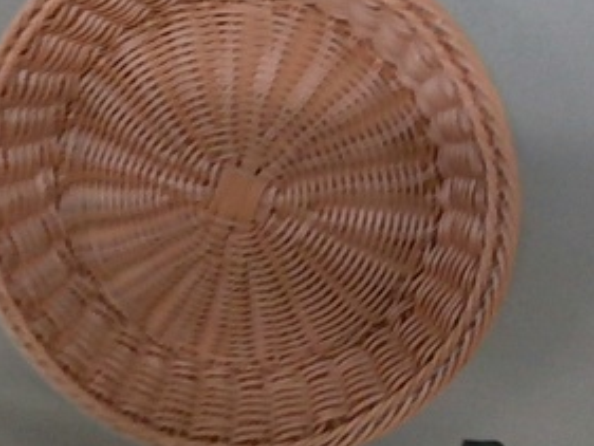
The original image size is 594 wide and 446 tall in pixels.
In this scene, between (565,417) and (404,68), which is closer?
(404,68)

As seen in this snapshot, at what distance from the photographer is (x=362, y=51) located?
43.7cm

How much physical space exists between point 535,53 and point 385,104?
0.085 m

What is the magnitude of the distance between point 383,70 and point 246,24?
7.8 cm

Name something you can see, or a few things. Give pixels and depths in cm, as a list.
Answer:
- basket (242, 191): 46.4 cm

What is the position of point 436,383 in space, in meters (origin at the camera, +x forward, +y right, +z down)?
(0.438, 0.074, 0.085)

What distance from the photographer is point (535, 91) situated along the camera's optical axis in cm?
44.4

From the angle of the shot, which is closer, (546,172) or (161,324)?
(546,172)

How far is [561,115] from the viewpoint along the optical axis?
446mm

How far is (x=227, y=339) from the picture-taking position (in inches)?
19.34

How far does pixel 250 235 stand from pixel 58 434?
7.72 inches

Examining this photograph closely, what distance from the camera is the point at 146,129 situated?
1.516ft

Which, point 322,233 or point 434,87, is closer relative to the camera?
point 434,87

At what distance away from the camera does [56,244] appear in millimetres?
482

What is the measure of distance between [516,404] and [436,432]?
2.01 inches

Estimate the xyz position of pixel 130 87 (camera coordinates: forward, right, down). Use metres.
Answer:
(0.457, -0.094, -0.076)

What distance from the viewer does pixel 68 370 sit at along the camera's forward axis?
46.8cm

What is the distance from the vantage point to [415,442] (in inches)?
20.09
